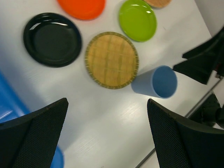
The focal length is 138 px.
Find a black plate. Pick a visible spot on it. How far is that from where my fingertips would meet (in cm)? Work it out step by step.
Where the fingertips would meet: at (106, 100), depth ≈ 14.9 cm
Black plate: at (52, 39), depth ≈ 37.2 cm
Ahead = object depth − fingertip depth = 37.2 − 14.9 = 22.3 cm
Right of the fingertips ≈ -15.5 cm
Down from the fingertips ≈ -14.2 cm
Straight-line distance = √(ahead² + right² + down²) = √(22.3² + (-15.5)² + (-14.2)²) = 30.6 cm
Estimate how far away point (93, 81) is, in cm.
41.5
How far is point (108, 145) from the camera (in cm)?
42.1
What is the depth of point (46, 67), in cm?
36.8
